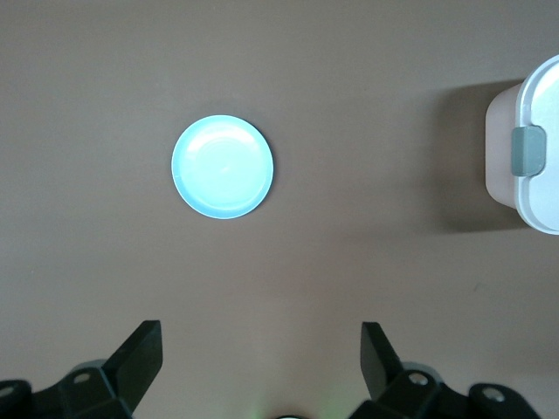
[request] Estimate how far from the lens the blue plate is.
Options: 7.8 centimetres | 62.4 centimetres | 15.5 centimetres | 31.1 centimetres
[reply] 62.4 centimetres
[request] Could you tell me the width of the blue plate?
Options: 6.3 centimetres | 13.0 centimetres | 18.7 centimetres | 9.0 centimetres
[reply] 18.7 centimetres
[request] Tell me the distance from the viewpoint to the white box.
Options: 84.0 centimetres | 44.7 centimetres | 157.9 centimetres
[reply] 44.7 centimetres
